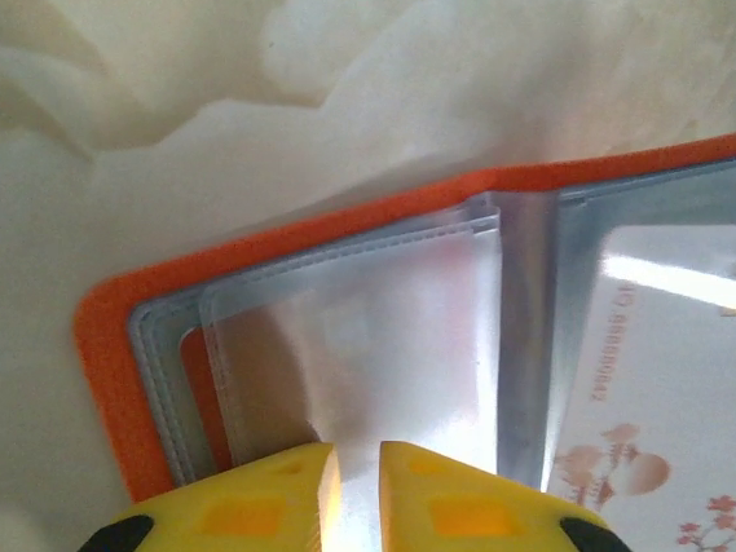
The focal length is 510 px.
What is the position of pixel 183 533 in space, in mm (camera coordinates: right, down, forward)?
(-22, 31, 60)

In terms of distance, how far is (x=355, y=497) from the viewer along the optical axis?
9.9cm

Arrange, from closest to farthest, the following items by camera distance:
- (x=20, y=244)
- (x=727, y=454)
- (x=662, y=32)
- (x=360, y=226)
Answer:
(x=20, y=244) → (x=360, y=226) → (x=727, y=454) → (x=662, y=32)

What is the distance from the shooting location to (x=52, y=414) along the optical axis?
0.07 meters

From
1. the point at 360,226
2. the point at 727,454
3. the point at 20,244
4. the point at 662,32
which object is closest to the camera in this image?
the point at 20,244

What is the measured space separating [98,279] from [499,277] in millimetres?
72

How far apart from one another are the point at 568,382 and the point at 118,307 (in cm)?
8.5

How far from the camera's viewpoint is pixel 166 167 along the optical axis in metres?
0.07

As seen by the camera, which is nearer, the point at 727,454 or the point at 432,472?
the point at 432,472

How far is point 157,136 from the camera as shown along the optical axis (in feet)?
0.22

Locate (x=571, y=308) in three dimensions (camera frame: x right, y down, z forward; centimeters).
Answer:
(4.0, 0.6, 10.1)

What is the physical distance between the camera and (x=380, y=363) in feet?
0.30

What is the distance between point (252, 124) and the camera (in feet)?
0.24

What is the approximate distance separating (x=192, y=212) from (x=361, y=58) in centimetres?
3.7

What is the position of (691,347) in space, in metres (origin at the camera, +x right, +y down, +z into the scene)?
(0.061, 0.013, 0.097)

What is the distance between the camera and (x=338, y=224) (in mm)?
84

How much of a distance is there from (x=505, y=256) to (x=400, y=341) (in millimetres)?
28

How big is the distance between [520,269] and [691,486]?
0.06 m

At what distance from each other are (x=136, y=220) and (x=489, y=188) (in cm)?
6.4

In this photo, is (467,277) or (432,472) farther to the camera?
(467,277)

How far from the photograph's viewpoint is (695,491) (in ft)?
0.37

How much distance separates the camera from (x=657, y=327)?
9.6 cm

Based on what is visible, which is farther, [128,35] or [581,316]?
[581,316]
